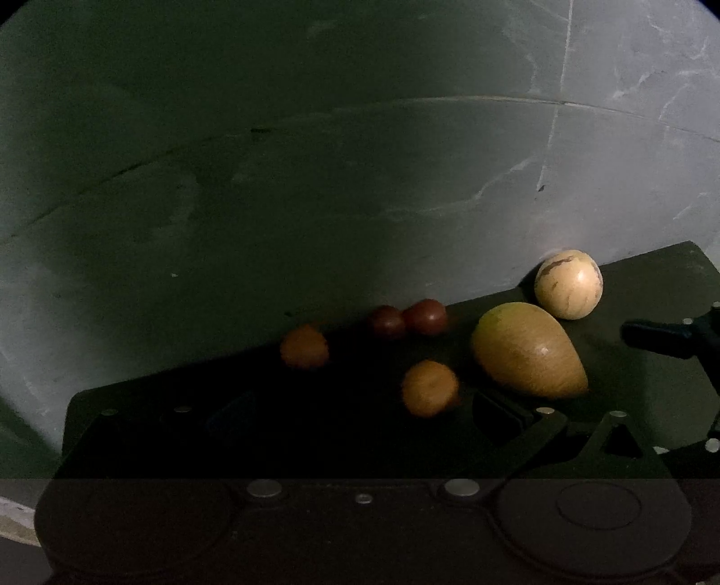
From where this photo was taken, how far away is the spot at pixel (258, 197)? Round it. approx. 12 cm
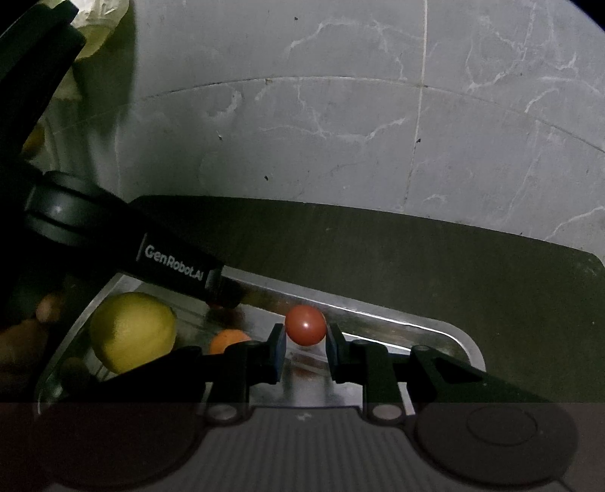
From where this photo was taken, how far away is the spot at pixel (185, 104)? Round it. approx. 25 cm
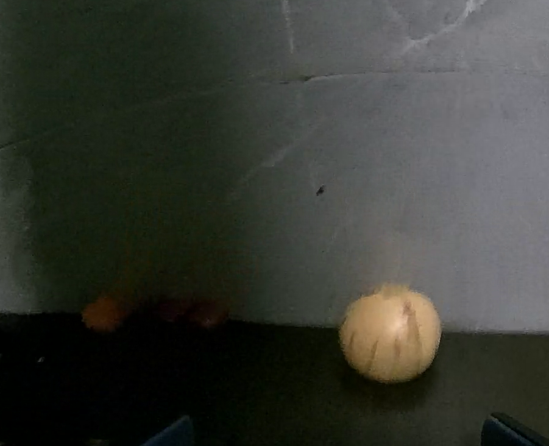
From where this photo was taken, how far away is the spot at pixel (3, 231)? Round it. approx. 30 cm
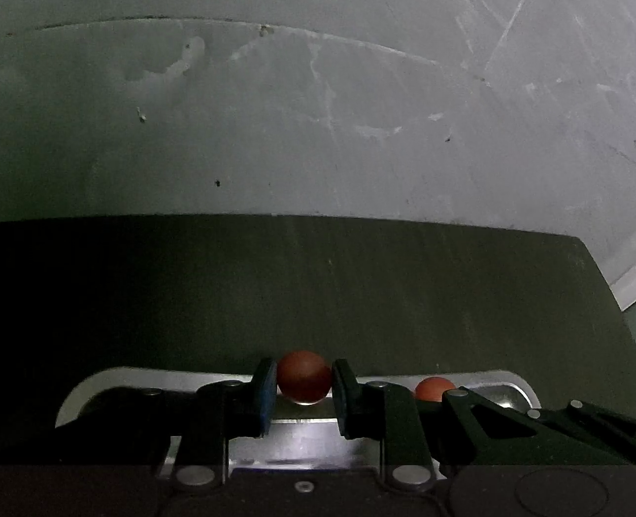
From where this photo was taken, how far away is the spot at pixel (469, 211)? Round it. approx. 33 cm
